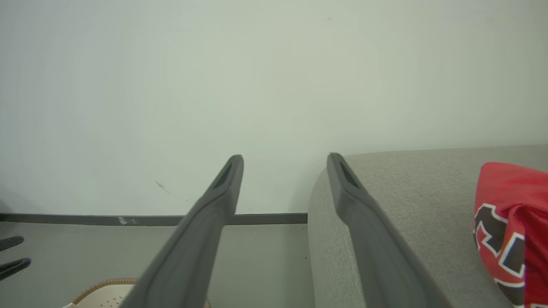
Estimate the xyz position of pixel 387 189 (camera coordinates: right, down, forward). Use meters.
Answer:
(0.169, 0.056, 0.319)

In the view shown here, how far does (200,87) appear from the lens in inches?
19.54

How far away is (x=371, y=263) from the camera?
0.06 meters

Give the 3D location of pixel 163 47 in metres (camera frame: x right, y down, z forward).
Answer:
(-0.239, -0.226, 0.456)

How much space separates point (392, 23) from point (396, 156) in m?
0.26

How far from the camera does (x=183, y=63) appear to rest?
470mm

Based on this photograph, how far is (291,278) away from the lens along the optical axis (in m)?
0.56

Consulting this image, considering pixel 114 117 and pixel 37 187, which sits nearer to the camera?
pixel 114 117

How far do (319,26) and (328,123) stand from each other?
21.0 cm

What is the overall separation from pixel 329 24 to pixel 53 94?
0.69m

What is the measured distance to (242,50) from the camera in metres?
0.45

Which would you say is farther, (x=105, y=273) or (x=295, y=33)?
(x=105, y=273)

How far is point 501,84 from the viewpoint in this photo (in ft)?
1.47

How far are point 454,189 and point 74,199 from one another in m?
1.04

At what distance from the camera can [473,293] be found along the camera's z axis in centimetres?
18.4

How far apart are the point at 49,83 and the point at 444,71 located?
36.53 inches

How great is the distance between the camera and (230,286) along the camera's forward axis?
55.2 centimetres

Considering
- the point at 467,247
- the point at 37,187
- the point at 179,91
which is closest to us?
the point at 467,247

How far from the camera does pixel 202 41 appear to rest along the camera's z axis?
17.54 inches

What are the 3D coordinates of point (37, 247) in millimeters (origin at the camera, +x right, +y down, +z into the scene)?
(-811, 326, 685)

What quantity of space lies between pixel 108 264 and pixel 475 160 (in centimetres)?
93.8

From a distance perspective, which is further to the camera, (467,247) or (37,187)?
(37,187)

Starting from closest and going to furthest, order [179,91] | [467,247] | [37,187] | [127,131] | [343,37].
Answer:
[467,247], [343,37], [179,91], [127,131], [37,187]
